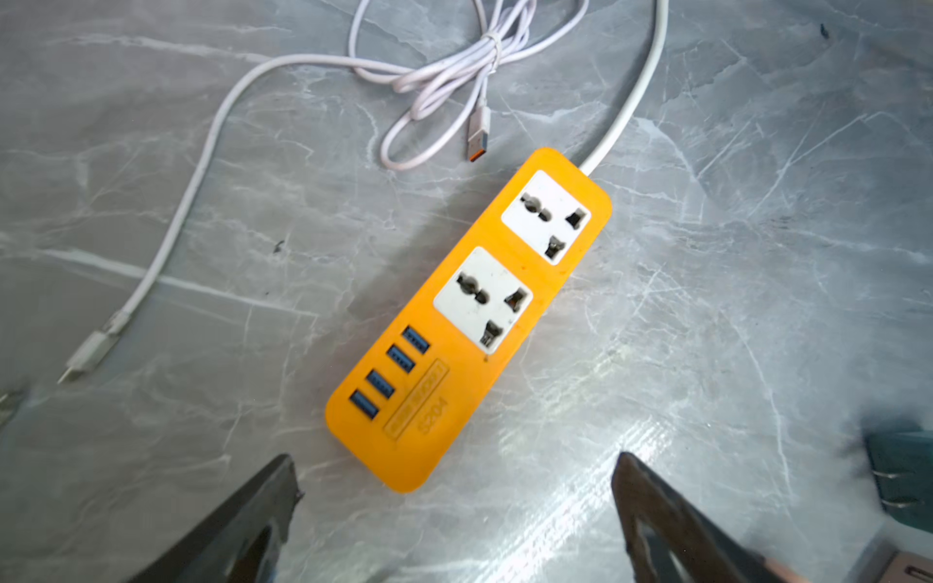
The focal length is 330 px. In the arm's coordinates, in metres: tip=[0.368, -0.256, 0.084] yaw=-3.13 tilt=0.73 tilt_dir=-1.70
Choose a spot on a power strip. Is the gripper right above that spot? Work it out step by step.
Power strip: pixel (403, 403)
Where the gripper would land: (444, 443)
Error right in the image ≈ -0.017 m
Error up in the image ≈ 0.014 m
Image right, in the arm's axes = (cos(yaw), sin(yaw)) = (cos(-3.13), sin(-3.13)) = (-1.000, -0.012)
Image up, in the arm's axes = (-sin(yaw), cos(yaw)) = (0.012, -1.000)
Move = error right × image right + error up × image up = -0.017 × (-1.000, -0.012) + 0.014 × (0.012, -1.000) = (0.017, -0.014) m
Target = tip + move = (0.368, -0.256) + (0.017, -0.014) = (0.385, -0.270) m
Length of the move = √(0.017² + (-0.014)²) = 0.022 m
Lined up (within 0.02 m)? 0.022 ≥ 0.02, so no
